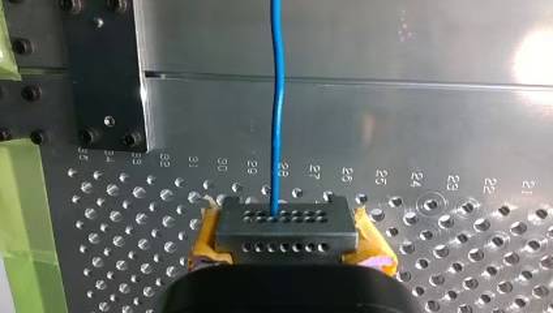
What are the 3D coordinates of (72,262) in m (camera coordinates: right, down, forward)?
(-0.158, 0.073, 0.303)

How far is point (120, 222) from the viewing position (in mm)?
283

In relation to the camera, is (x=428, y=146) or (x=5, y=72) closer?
(x=428, y=146)

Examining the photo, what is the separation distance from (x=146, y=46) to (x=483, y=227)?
0.750 feet

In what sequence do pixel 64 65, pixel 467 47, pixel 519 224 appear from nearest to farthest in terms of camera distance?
1. pixel 467 47
2. pixel 519 224
3. pixel 64 65

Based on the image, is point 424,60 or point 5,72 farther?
point 5,72

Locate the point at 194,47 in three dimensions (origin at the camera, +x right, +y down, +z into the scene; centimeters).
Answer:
(-4.9, -7.1, 23.4)

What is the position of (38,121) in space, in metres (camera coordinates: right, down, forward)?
(-0.164, -0.031, 0.270)

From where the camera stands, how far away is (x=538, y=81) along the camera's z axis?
20.4 cm

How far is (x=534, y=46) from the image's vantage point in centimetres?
19.9

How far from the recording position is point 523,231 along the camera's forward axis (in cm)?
22.9

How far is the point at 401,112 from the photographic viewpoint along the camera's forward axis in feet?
0.73

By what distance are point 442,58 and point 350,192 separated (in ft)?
0.30

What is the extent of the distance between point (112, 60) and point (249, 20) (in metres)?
0.09

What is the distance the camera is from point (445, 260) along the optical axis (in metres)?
0.24

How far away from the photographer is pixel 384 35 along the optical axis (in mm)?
212

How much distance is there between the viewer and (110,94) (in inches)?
9.80

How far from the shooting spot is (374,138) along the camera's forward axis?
0.23 m

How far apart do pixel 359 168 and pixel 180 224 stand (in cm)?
12.9

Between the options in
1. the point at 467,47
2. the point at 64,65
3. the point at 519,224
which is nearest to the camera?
the point at 467,47

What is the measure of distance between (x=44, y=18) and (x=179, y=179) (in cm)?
13.0

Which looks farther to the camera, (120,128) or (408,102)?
(120,128)

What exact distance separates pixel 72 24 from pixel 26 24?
37mm
